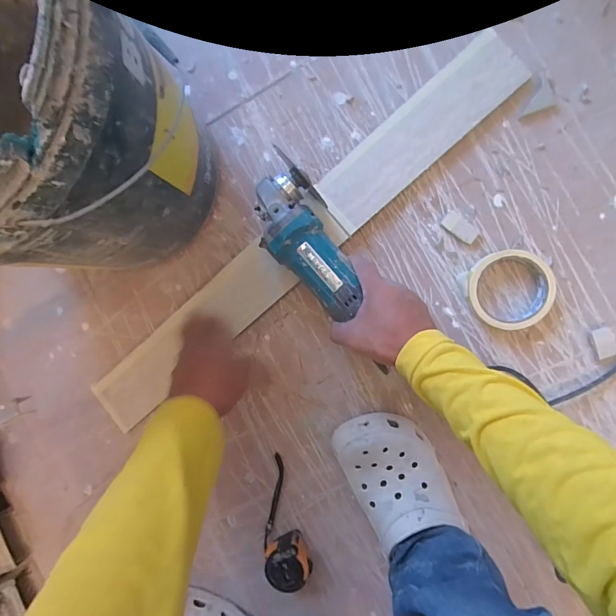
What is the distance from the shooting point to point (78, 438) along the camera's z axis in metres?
0.572

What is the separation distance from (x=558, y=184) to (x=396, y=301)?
27.2 cm

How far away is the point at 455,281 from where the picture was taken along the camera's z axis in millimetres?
483

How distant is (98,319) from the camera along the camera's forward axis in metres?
0.552

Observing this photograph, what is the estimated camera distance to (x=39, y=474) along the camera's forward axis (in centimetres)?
58.7

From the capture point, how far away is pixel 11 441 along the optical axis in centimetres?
58.4

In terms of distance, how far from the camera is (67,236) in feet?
1.027

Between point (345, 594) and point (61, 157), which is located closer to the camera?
point (61, 157)

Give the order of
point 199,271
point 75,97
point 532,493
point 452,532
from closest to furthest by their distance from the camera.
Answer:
point 75,97 → point 532,493 → point 452,532 → point 199,271

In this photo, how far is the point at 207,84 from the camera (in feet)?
1.750

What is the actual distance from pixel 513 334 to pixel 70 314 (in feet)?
2.040

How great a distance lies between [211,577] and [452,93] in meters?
0.722

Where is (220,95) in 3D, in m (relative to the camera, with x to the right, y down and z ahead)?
(-0.123, -0.299, 0.529)

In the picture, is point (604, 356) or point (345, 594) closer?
point (604, 356)

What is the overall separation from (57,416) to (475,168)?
69.3cm

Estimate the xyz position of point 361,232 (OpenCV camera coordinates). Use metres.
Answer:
(0.071, -0.101, 0.499)

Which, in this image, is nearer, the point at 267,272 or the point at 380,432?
the point at 380,432

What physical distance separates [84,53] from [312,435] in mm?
460

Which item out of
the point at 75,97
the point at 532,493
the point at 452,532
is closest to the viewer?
the point at 75,97

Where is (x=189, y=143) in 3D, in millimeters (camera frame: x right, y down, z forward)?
(-129, -179, 409)

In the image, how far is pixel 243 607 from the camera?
533 mm

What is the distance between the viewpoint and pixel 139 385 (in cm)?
54.0

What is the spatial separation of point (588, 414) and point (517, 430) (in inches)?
9.86
